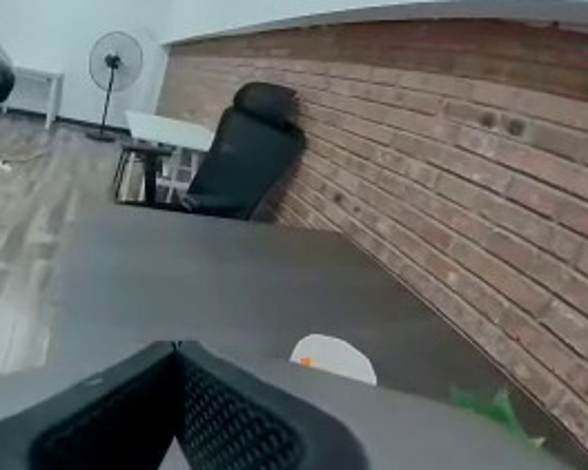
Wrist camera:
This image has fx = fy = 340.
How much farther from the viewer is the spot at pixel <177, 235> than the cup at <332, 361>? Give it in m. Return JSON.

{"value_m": 0.277}

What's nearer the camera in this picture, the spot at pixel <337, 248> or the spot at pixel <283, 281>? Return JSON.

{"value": "spot at pixel <283, 281>"}

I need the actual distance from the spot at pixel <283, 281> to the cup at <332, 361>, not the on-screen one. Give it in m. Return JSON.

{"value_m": 0.295}

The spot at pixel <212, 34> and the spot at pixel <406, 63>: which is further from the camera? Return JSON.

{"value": "spot at pixel <212, 34>"}

